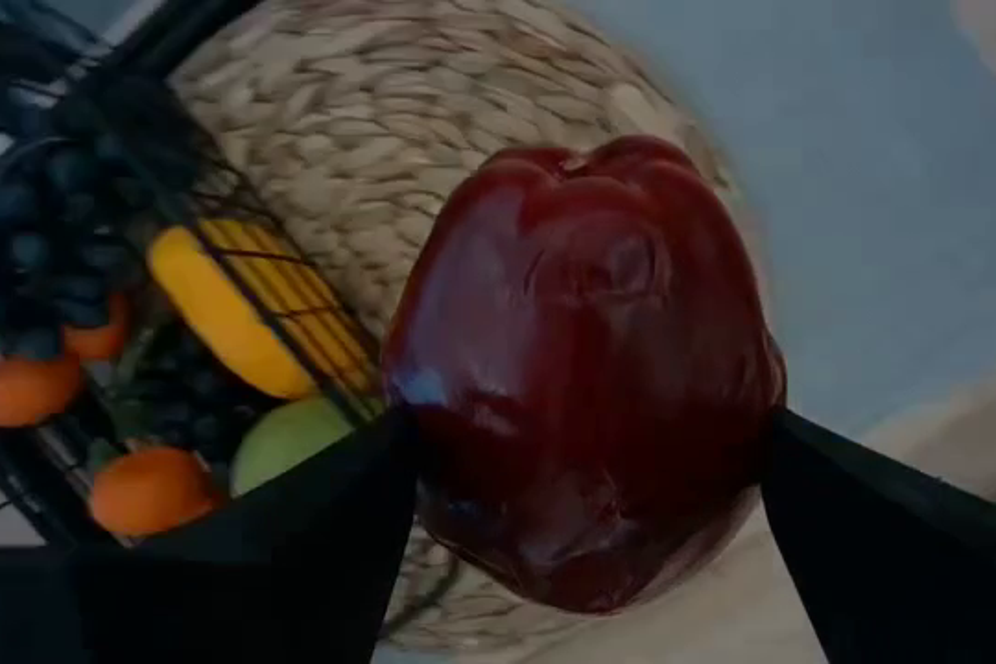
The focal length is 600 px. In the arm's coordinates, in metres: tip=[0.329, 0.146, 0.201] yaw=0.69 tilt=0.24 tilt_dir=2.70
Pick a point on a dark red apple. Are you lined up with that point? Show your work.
Dark red apple: pixel (583, 371)
Where the gripper would land: (595, 441)
Offset right in the image ≈ -0.002 m
Offset up in the image ≈ 0.017 m
Image right, in the arm's axes = (cos(yaw), sin(yaw)) = (cos(0.69), sin(0.69)) = (0.771, 0.637)
Image up, in the arm's axes = (-sin(yaw), cos(yaw)) = (-0.637, 0.771)
Move = offset right × image right + offset up × image up = -0.002 × (0.771, 0.637) + 0.017 × (-0.637, 0.771) = (-0.012, 0.012) m
Goal = tip + move = (0.329, 0.146) + (-0.012, 0.012) = (0.317, 0.158) m
Distance to move = √((-0.012)² + 0.012²) = 0.017 m
Lined up (within 0.02 m)? 0.017 < 0.02, so yes
